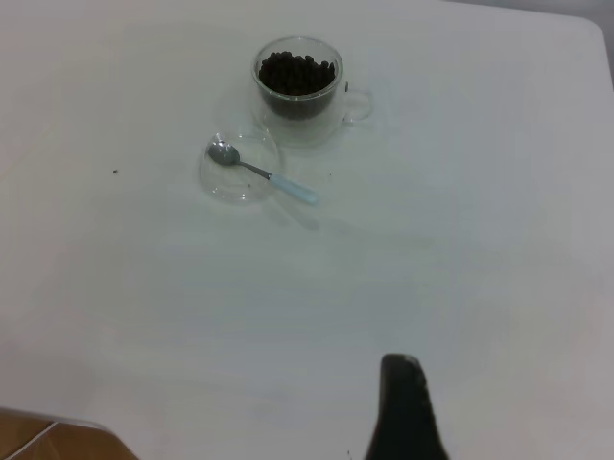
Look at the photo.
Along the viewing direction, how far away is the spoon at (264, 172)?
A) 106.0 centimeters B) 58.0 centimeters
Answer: B) 58.0 centimeters
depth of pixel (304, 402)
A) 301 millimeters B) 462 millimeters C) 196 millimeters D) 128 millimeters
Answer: B) 462 millimeters
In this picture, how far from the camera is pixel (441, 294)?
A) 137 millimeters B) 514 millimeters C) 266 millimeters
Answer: B) 514 millimeters
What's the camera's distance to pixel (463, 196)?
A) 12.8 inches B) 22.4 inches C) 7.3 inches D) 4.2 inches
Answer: B) 22.4 inches
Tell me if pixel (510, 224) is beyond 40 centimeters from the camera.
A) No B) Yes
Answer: B) Yes
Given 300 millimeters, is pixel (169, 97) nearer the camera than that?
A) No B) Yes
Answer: A) No
